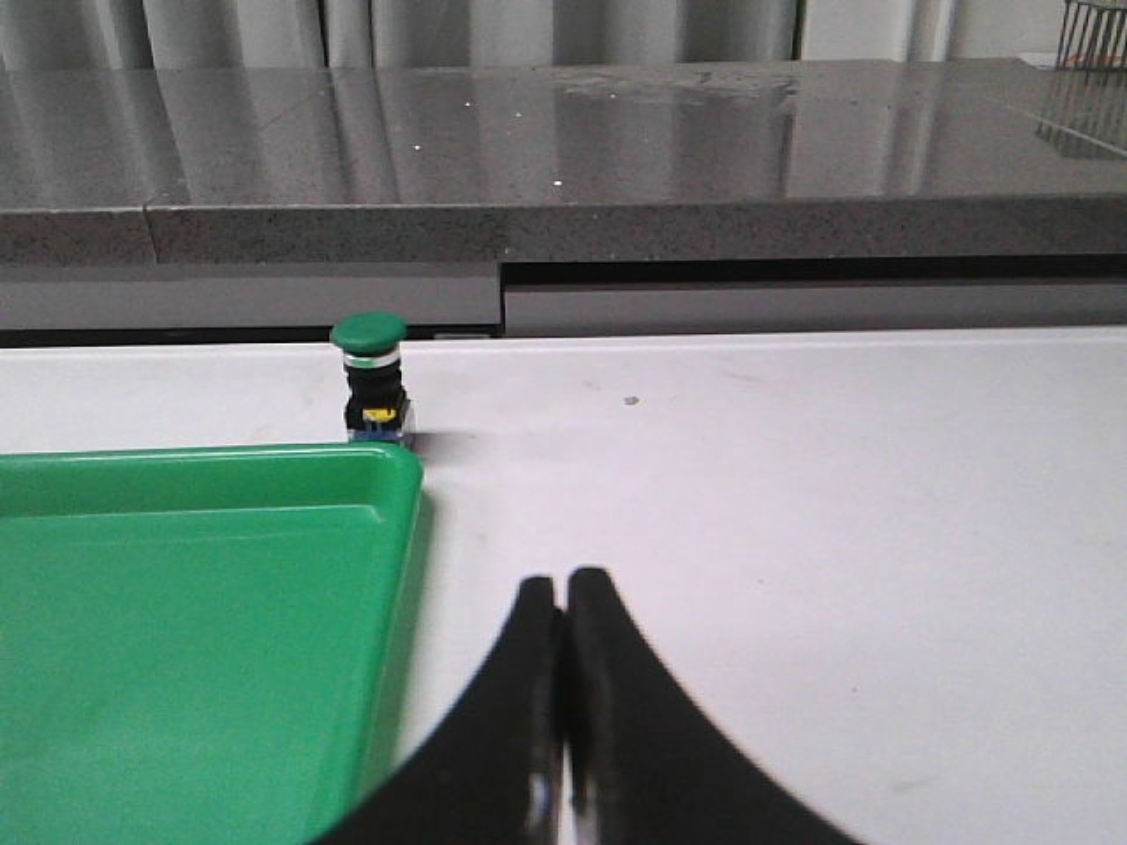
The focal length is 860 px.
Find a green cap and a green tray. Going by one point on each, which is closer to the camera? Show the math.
Green cap: pixel (370, 333), depth ≈ 43.1 cm
Green tray: pixel (198, 597), depth ≈ 37.3 cm
Comparison: 37.3 < 43.1
Answer: green tray
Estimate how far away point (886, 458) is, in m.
0.464
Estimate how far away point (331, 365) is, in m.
0.569
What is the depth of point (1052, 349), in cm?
57.5
